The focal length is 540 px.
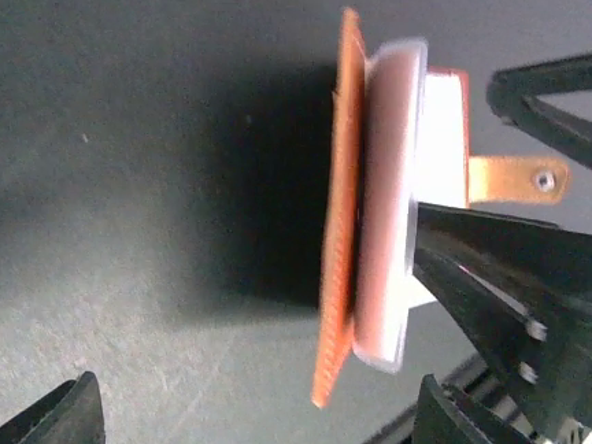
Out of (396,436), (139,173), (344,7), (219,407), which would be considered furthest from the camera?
(396,436)

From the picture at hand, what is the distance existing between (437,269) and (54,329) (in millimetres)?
112

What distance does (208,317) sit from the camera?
0.564ft

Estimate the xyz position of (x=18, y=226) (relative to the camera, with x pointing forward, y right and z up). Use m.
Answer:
(0.129, -0.069, -0.001)

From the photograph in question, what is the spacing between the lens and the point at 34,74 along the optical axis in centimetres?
12.9

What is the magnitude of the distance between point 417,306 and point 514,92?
0.342ft

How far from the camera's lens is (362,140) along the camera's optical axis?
5.59 inches

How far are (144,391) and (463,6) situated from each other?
0.731 feet

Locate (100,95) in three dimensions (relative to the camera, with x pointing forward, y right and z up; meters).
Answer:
(0.141, -0.052, 0.034)

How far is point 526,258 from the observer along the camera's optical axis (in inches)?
5.14

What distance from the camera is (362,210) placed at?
5.60 inches

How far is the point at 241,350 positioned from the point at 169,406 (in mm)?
31

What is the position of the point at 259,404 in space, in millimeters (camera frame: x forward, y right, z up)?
(191, -13, -65)

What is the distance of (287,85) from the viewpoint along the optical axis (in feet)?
0.613

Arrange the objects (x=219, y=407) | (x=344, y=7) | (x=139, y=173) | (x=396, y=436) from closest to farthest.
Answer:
(x=139, y=173)
(x=219, y=407)
(x=344, y=7)
(x=396, y=436)

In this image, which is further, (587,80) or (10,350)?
(587,80)

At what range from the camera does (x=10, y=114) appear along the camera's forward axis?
12.5cm

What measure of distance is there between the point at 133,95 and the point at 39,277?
56mm

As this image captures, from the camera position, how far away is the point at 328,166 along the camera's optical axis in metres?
0.205

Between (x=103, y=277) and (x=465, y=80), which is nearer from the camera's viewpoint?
(x=103, y=277)

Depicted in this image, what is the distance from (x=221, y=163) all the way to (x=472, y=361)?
0.197 meters

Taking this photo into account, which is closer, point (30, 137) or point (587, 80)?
point (30, 137)

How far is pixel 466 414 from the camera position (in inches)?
3.10
